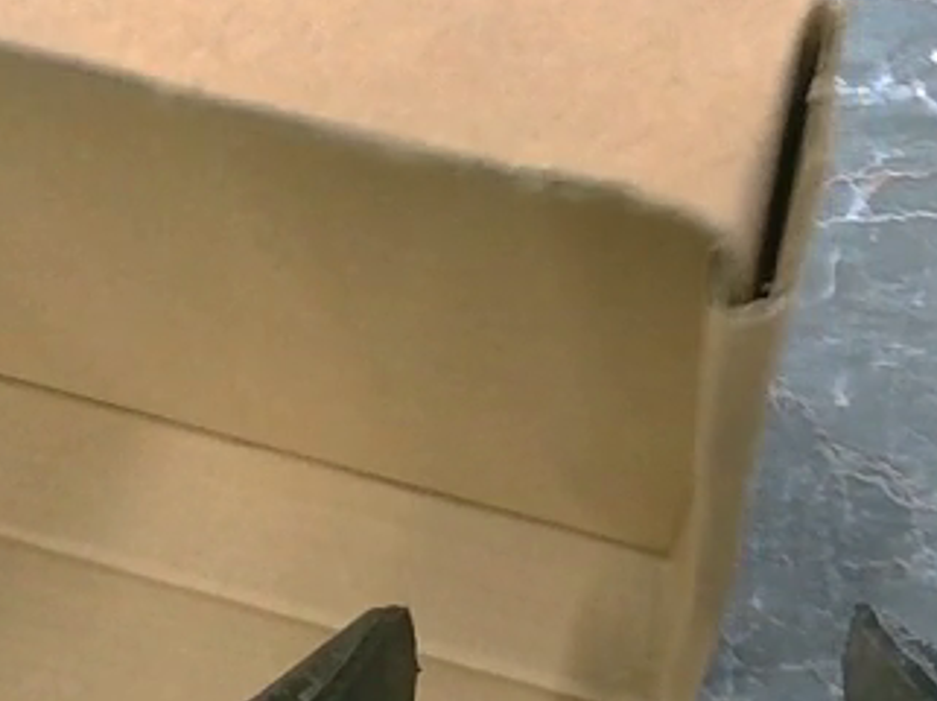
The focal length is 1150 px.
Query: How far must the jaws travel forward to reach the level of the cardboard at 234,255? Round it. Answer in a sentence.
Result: The cardboard at 234,255 is 4 centimetres ahead.
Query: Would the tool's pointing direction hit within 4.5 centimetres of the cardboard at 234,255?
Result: No
